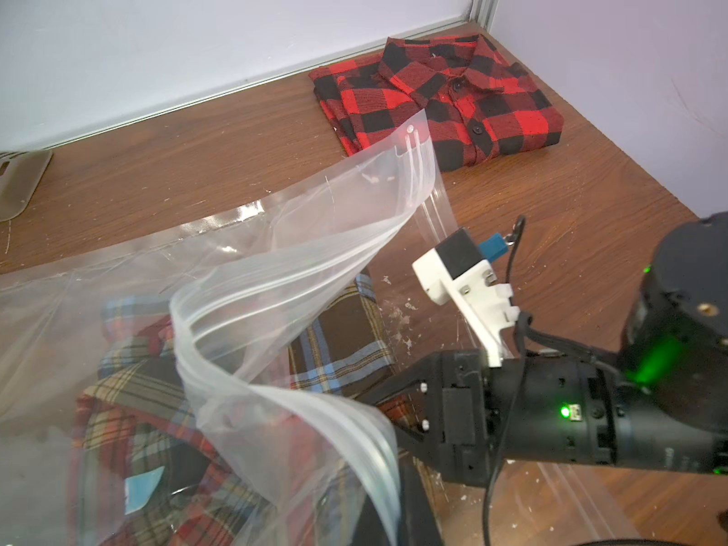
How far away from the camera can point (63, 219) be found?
1.173ft

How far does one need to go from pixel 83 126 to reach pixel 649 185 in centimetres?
73.2

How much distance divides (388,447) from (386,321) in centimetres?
20.7

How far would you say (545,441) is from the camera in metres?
0.135

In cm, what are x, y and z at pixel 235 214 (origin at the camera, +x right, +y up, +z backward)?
(-14.1, 6.0, -36.0)

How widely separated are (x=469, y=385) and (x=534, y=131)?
359 mm

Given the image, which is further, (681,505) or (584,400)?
(681,505)

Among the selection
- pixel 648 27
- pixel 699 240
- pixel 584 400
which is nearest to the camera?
pixel 699 240

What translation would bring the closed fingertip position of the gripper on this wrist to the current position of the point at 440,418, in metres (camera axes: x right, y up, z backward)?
(0.031, -0.015, -0.058)

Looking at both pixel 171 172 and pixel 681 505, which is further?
pixel 171 172

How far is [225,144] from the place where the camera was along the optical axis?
0.411 meters

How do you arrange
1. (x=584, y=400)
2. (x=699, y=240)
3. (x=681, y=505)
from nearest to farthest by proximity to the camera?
(x=699, y=240) < (x=584, y=400) < (x=681, y=505)

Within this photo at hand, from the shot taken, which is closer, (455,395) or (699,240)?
(699,240)

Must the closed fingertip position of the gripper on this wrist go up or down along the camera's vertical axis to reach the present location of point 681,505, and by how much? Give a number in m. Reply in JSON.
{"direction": "down", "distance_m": 0.128}

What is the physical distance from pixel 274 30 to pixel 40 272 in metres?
0.376

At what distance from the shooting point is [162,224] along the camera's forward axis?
354mm

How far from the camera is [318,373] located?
0.232 m

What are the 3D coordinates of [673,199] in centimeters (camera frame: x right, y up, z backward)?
(40.5, 9.0, -36.8)

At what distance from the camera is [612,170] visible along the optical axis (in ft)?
1.278

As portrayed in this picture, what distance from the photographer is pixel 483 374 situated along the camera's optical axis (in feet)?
0.493

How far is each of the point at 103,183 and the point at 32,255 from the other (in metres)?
0.097

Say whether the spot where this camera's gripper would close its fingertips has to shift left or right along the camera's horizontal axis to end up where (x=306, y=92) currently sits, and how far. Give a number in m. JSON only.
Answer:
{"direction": "left", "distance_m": 0.087}

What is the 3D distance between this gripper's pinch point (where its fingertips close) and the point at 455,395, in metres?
0.067

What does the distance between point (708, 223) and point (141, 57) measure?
20.98 inches

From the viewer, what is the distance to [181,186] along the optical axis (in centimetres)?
37.9

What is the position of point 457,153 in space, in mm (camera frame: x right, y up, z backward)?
(114, 134, -365)

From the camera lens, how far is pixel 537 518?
0.736ft
